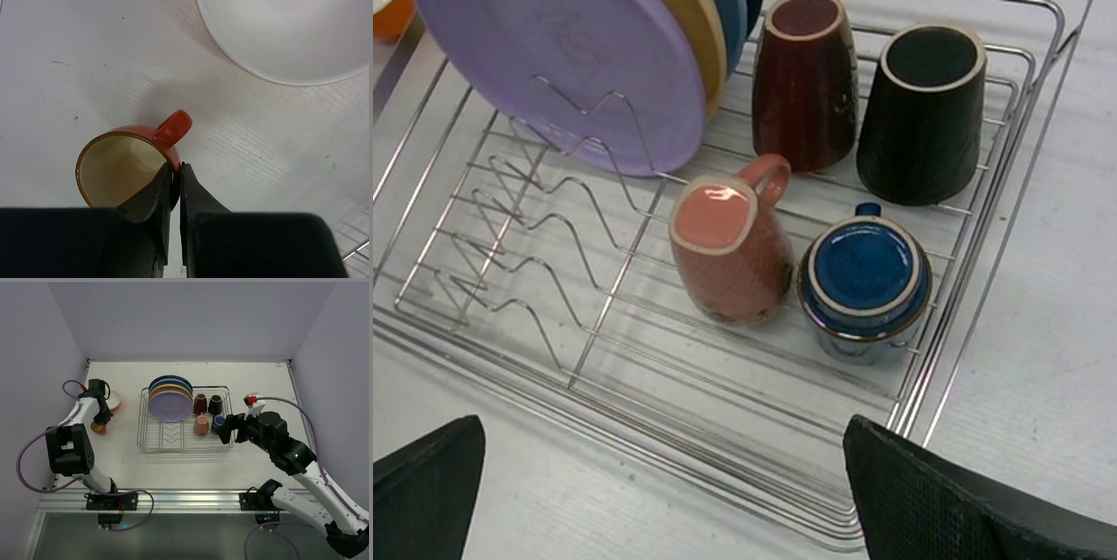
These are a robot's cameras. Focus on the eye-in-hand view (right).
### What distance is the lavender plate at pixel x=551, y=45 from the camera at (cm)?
around 38.2 centimetres

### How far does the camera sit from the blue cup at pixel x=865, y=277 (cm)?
around 28.6 centimetres

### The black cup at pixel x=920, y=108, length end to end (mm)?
around 96 millimetres

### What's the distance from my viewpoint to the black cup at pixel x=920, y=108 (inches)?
around 12.0 inches

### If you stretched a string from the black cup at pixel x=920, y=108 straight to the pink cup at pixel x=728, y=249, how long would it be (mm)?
around 121 millimetres

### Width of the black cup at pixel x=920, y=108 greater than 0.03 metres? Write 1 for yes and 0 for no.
1

